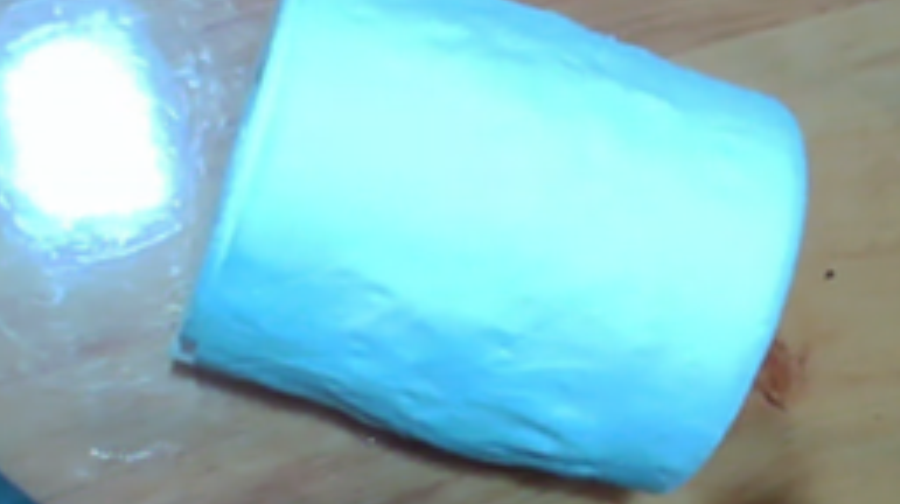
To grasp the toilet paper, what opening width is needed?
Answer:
roughly 11.0 centimetres
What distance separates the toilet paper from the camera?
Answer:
roughly 30.4 centimetres
